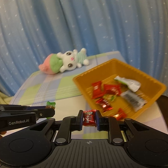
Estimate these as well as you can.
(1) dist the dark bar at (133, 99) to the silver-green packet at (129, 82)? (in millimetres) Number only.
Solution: 68
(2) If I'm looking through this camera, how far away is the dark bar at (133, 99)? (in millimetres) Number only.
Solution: 268
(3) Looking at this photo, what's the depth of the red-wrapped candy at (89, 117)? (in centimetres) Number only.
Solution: 12.2
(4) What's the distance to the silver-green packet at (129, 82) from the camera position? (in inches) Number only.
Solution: 12.3
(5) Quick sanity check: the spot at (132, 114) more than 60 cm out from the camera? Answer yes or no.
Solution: no
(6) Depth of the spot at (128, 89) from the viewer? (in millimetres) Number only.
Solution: 317
